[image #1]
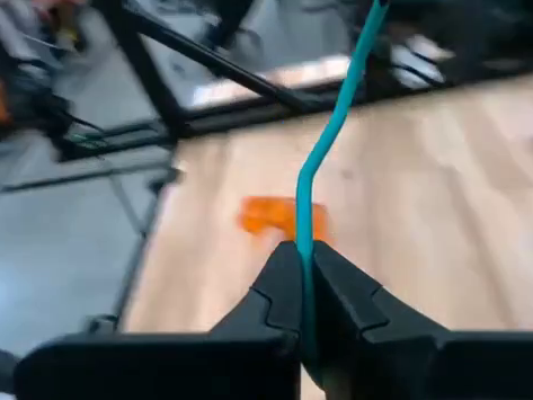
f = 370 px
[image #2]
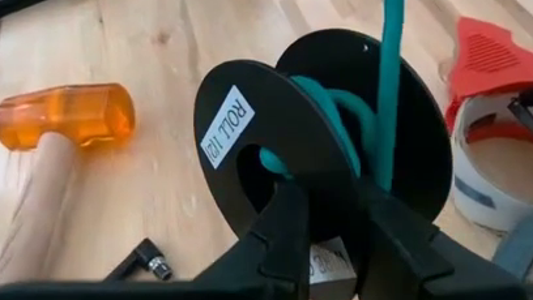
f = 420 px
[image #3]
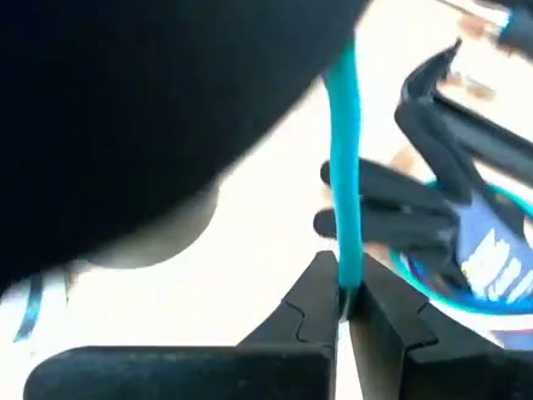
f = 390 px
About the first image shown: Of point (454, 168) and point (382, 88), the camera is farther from point (382, 88).
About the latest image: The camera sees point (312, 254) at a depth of 24.2 centimetres.
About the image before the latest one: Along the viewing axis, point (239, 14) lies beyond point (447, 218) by 13.1 centimetres.
